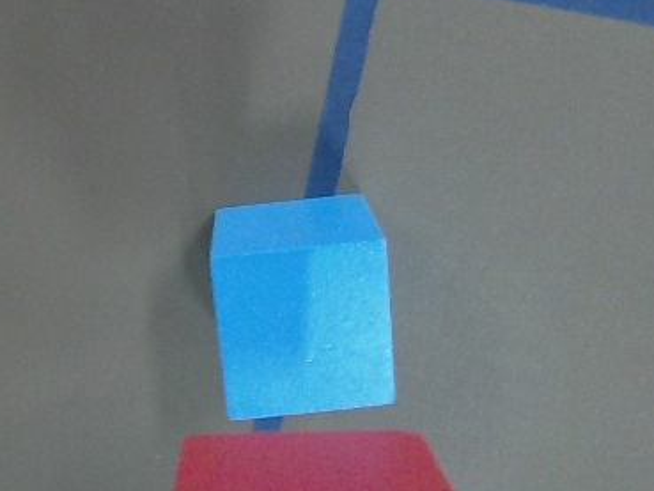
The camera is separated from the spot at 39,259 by twenty-seven centimetres.
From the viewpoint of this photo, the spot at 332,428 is twenty-nine centimetres away.
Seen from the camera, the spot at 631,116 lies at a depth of twenty-seven centimetres.
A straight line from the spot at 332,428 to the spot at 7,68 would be sixteen centimetres long.
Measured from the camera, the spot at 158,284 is twenty-seven centimetres away.
